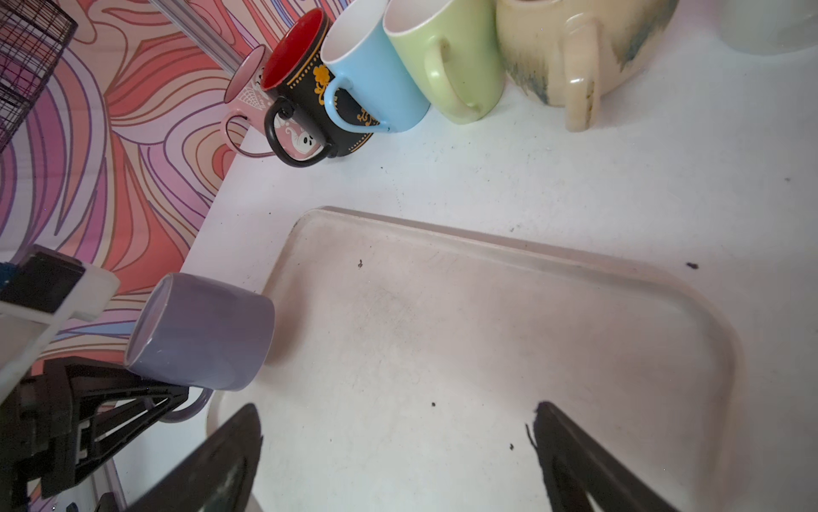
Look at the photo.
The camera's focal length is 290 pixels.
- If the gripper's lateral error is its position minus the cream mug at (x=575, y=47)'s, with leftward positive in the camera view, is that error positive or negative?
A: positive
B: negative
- A
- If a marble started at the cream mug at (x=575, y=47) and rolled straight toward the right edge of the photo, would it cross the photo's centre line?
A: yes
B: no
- B
